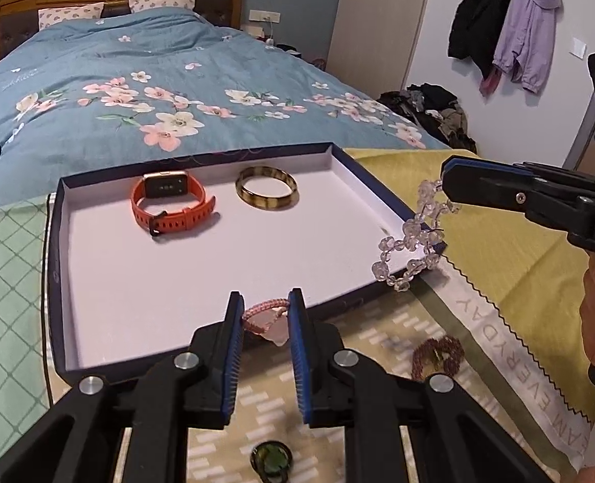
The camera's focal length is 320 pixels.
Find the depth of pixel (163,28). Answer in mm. 1304 mm.
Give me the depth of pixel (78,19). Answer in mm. 1138 mm.
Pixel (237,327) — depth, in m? 0.099 m.
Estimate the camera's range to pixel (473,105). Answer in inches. 57.7 in.
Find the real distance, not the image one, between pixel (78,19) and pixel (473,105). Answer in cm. 234.3 cm.
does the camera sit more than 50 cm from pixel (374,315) No.
